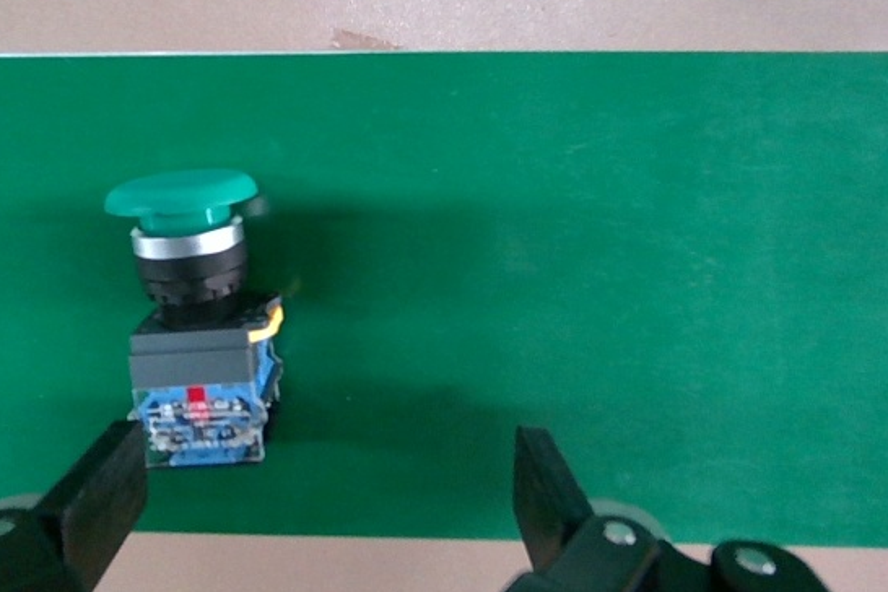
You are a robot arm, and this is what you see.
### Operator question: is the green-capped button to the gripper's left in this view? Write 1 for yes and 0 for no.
1

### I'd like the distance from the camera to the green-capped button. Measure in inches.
6 in.

